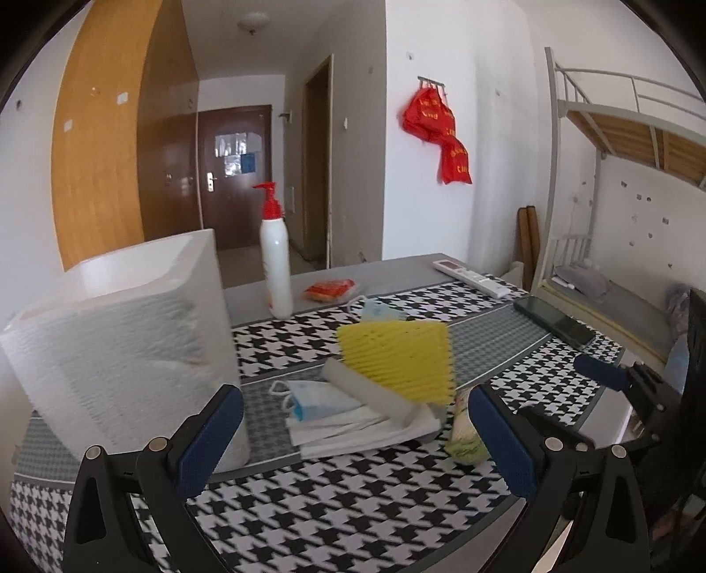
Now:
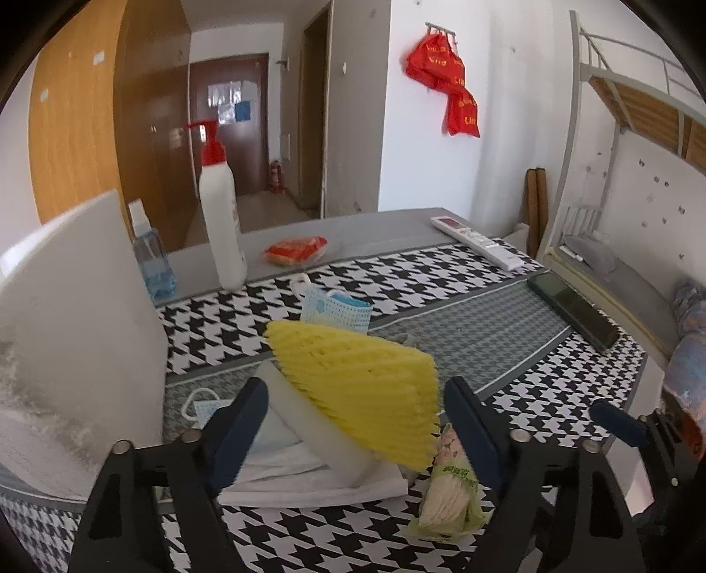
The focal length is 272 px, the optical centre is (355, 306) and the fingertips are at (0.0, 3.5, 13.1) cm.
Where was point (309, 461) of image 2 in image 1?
[371, 416]
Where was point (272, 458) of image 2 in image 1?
[343, 418]
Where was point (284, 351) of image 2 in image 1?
[351, 346]
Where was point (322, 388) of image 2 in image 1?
[380, 363]
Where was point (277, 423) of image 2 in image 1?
[344, 397]
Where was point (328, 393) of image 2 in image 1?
[385, 365]
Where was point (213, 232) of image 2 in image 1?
[272, 272]
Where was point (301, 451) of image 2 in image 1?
[365, 410]
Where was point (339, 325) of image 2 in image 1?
[393, 320]
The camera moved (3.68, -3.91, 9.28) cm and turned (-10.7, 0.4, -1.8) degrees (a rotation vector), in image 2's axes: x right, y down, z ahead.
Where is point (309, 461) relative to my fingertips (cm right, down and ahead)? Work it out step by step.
Match in image 1: (371, 416)
Lens distortion: too large to triangulate
Depth by eye ≈ 14.1 cm
Right of the camera ≈ -2.7 cm
Down from the camera ≈ 9.2 cm
From the fingertips = (right, down, depth) − fingertips = (-2.7, 9.2, 14.1) − (0.0, 3.5, 13.1) = (-2.7, 5.7, 1.0) cm
Between the fingers? no
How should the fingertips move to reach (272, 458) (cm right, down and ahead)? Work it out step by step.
Match in image 1: (343, 418)
Lens distortion: too large to triangulate
Depth by eye ≈ 14.1 cm
Right of the camera ≈ -5.0 cm
Down from the camera ≈ 9.2 cm
From the fingertips = (right, down, depth) − fingertips = (-5.0, 9.2, 14.1) − (0.0, 3.5, 13.1) = (-5.0, 5.7, 1.0) cm
Between the fingers? no
